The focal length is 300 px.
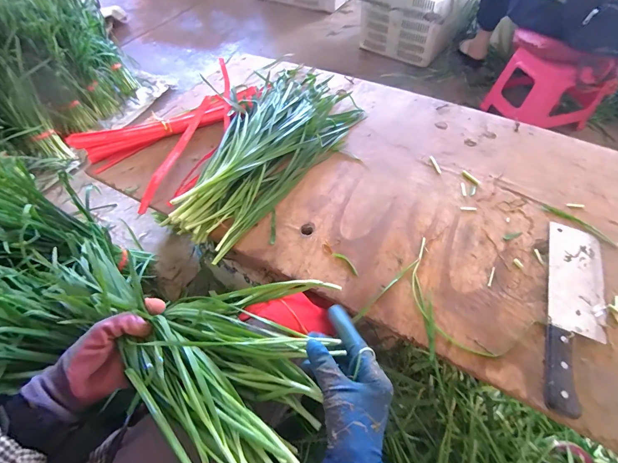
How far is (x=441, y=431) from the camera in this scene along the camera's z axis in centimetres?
48.2

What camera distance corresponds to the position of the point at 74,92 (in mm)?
1188

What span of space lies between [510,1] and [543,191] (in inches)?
41.33

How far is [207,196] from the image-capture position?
46.8 centimetres

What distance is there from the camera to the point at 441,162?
54.5 centimetres

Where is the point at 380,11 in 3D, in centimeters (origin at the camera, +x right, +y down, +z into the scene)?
(33.4, -102.9, 136.6)

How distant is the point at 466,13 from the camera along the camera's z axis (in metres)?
1.387

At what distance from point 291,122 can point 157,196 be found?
0.916 ft

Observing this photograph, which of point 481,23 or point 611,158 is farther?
point 481,23

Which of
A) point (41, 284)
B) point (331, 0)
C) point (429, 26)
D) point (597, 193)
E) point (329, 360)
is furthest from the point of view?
point (331, 0)

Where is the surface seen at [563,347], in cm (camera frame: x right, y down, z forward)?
(30.4, 13.9, 36.0)

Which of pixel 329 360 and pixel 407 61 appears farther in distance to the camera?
pixel 407 61

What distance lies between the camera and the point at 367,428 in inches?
10.97

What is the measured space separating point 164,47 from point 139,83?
40.3 cm

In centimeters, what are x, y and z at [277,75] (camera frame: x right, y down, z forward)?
(-7.6, -38.1, 72.9)

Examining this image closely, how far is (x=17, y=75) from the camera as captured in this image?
1.066 m

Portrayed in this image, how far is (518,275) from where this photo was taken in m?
0.422

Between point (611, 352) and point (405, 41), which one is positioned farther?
point (405, 41)

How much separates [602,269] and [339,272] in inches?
14.72

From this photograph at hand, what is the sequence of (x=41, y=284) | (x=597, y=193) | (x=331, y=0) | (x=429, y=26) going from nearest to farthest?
(x=597, y=193) < (x=41, y=284) < (x=429, y=26) < (x=331, y=0)

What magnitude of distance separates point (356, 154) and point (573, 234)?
36.7 centimetres

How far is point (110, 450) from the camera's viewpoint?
1.201 feet

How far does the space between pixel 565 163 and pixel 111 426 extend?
806 millimetres
